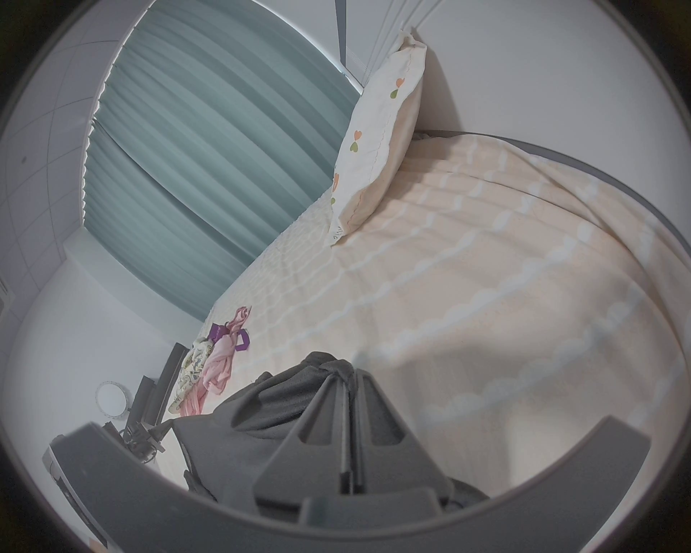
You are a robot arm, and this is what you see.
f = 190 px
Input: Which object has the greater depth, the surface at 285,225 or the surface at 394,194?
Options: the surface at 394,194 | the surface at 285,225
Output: the surface at 285,225
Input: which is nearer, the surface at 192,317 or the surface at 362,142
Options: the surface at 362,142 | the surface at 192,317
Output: the surface at 362,142
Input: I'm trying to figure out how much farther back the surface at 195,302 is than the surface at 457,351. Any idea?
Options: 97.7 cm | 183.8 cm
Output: 183.8 cm
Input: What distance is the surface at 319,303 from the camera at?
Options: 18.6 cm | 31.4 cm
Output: 31.4 cm
